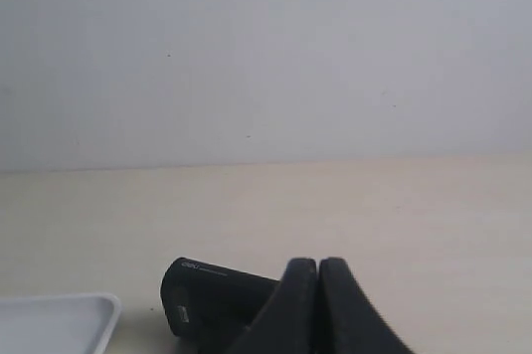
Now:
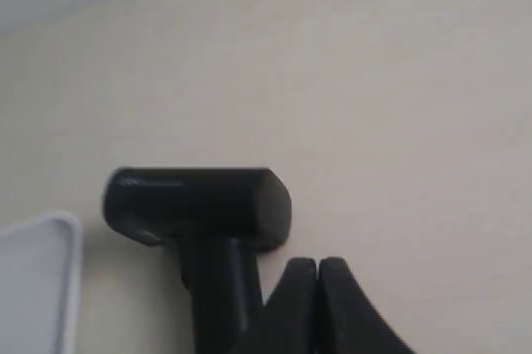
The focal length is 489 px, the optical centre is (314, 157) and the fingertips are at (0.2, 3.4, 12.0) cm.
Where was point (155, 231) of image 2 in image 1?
[190, 312]
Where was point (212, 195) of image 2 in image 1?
[246, 285]
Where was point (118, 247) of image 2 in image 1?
[144, 332]
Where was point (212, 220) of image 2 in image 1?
[239, 304]
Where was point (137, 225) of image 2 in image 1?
[181, 300]
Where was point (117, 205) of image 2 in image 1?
[174, 279]
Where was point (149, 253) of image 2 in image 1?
[168, 342]
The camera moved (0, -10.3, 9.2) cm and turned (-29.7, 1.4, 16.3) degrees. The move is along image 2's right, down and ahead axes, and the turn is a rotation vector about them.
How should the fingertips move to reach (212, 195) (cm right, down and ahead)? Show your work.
Same point in image 1: (246, 285)
Lens distortion: small
Without the rotation = (246, 285) rotated by (29.7, -1.4, -16.3) degrees = (236, 45)
Disparity in y = 45 - 195 = -150 px
Pixels from centre = 45 - 157 = -112 px
Depth = (focal length · move down - pixels from centre · move ahead) / disparity = (489 · (-10.3) - (-112) · 9.2) / (-150) = (-5036.7 - (-1030.4)) / (-150) = -4006.3 / (-150) = 26.7 cm
Right of the camera = (x - centre x) · depth / focal length = (212 - 314) · 26.7 / 489 = -5.6 cm
Down from the camera = (y - centre y) · depth / focal length = (195 - 157) · 26.7 / 489 = 2.1 cm
Offset = (right, down, depth) - fingertips = (-5.6, 2.1, 26.7) - (0.2, 3.4, 12.0) = (-5.8, -1.3, 14.7) cm
Between the fingers? no
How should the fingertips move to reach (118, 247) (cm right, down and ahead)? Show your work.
Same point in image 1: (144, 332)
Lens distortion: small
Without the rotation = (144, 332) rotated by (29.7, -1.4, -16.3) degrees = (160, 114)
Disparity in y = 114 - 247 = -133 px
Pixels from centre = 114 - 157 = -43 px
Depth = (focal length · move down - pixels from centre · move ahead) / disparity = (489 · (-10.3) - (-43) · 9.2) / (-133) = (-5036.7 - (-395.6)) / (-133) = -4641.1 / (-133) = 34.9 cm
Right of the camera ≈ -13.9 cm
Down from the camera ≈ 6.3 cm
Offset = (right, down, depth) - fingertips = (-13.9, 6.3, 34.9) - (0.2, 3.4, 12.0) = (-14.1, 2.9, 22.9) cm
Between the fingers? no
